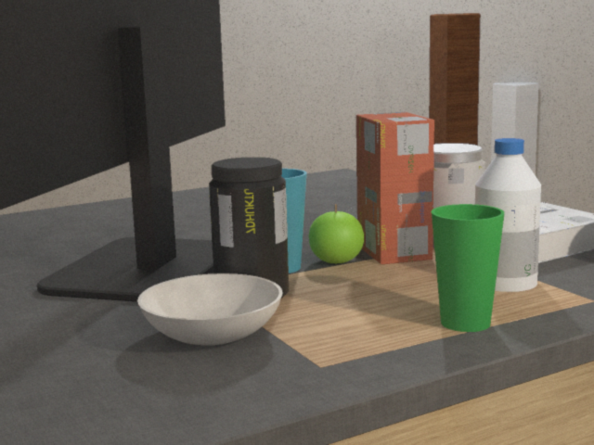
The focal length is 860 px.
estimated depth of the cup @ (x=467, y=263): 76.8 cm
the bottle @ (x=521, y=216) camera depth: 87.9 cm
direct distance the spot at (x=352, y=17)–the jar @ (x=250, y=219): 276.8 cm
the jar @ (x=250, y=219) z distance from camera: 84.9 cm
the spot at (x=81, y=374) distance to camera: 72.2 cm
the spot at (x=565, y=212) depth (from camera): 108.6 cm
